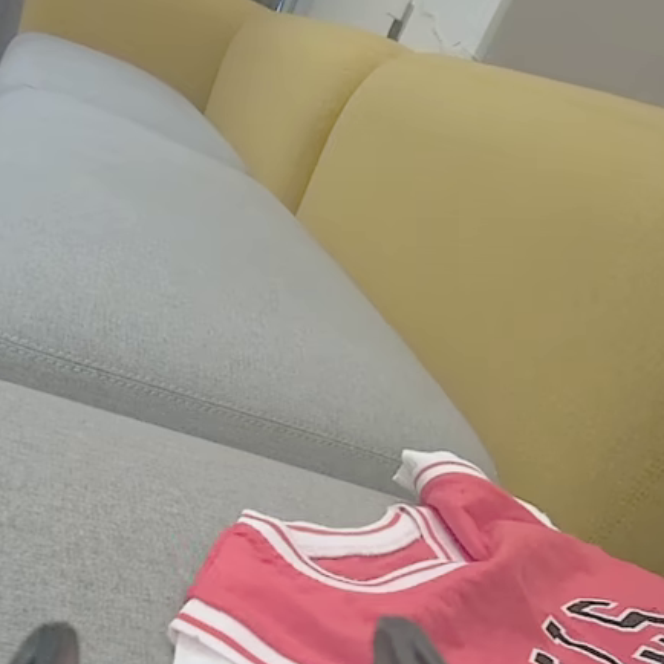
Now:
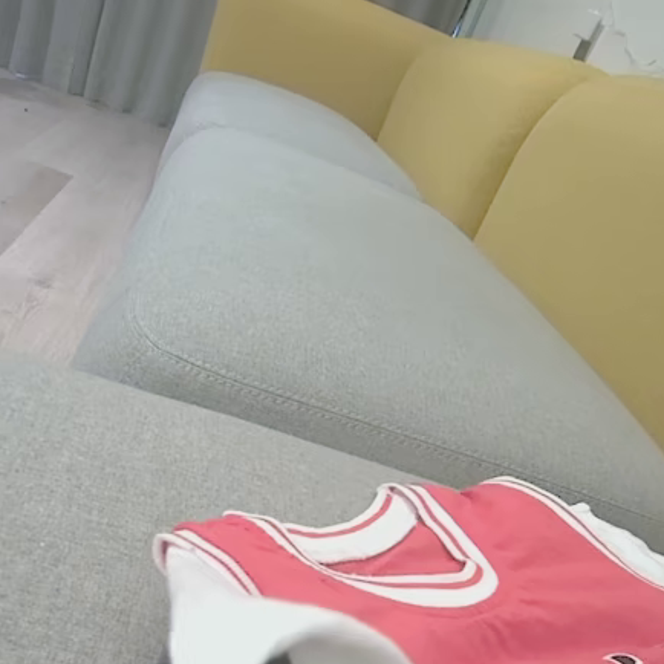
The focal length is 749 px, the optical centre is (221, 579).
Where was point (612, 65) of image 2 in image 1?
[420, 44]
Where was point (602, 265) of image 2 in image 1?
[409, 237]
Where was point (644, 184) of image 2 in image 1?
[445, 158]
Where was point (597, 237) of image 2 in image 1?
[405, 210]
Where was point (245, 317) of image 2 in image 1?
[39, 281]
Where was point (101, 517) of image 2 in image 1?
out of view
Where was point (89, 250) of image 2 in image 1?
out of view
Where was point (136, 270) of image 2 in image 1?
out of view
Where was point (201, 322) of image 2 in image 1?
out of view
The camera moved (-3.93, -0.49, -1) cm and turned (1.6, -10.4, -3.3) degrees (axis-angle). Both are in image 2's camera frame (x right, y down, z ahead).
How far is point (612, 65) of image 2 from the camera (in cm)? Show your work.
In image 1: (420, 44)
Lens distortion: too large to triangulate
Depth ≈ 175.2 cm
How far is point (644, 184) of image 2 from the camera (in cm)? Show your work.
In image 1: (445, 158)
Lens distortion: too large to triangulate
Depth ≈ 96.0 cm
